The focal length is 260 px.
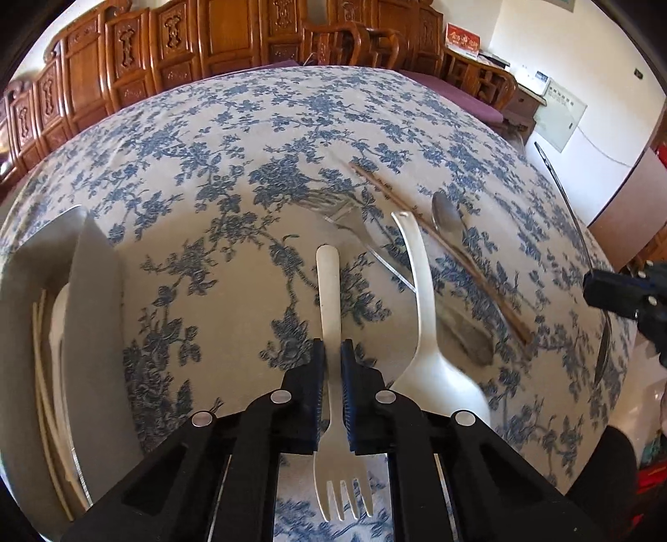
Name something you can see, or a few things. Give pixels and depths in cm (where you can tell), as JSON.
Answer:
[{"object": "metal tray", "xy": [89, 292]}, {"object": "white fork", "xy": [333, 375], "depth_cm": 12.4}, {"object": "white spoon", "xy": [421, 300], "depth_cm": 14.4}]

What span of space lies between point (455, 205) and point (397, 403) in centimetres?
19.5

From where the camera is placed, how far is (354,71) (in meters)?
0.451

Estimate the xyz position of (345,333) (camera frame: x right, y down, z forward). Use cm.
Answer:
(0.7, 2.7, 13.8)

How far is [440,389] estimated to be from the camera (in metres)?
0.116

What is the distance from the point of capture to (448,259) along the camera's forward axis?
173 millimetres

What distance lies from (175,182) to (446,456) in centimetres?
26.5

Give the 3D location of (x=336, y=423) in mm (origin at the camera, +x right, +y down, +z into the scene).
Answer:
(2, 68, 112)

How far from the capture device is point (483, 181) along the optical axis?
9.45 inches

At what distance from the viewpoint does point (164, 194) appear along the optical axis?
18.2 cm

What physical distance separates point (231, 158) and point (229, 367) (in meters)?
0.192

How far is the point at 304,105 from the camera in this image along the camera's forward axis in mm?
291

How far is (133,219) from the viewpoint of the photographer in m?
0.165

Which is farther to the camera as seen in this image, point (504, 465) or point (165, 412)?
point (165, 412)

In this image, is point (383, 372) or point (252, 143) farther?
point (252, 143)

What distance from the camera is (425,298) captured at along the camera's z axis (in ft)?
0.474

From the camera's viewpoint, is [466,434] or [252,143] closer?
[466,434]

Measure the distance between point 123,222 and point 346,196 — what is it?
19.6 cm
